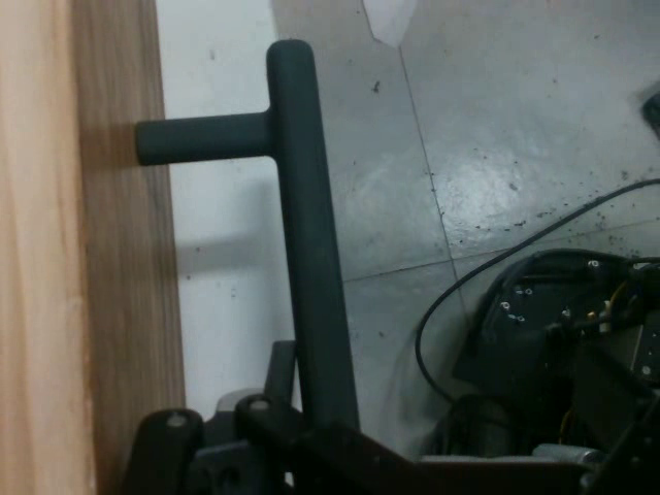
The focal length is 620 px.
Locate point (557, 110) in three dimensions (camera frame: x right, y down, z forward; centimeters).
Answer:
(32.3, -19.4, 89.7)

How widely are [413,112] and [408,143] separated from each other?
4.7 centimetres

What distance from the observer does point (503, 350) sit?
0.672 m

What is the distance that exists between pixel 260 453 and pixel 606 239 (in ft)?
2.752

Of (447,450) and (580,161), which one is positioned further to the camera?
(580,161)

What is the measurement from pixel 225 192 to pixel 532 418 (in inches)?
20.80

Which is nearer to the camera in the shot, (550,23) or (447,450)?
(447,450)

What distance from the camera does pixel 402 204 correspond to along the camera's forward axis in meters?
0.850

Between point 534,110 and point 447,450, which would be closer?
point 447,450

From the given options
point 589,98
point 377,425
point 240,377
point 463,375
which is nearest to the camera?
point 240,377

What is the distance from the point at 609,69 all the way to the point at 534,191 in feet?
0.738

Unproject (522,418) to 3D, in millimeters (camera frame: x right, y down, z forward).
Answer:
(204, 183, 669)

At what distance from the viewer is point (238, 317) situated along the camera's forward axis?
249 mm

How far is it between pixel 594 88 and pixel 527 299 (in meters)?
0.407

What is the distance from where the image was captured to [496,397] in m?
0.678

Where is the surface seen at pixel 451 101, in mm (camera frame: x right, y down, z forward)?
(171, -207, 889)

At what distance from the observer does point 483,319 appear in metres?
0.671

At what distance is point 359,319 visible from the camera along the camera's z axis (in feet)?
2.684

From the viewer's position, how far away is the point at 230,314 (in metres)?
0.249

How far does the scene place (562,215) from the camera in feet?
2.831

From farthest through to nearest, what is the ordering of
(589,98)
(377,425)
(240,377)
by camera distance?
1. (589,98)
2. (377,425)
3. (240,377)

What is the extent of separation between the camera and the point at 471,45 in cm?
90.9

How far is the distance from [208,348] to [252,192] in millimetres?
66
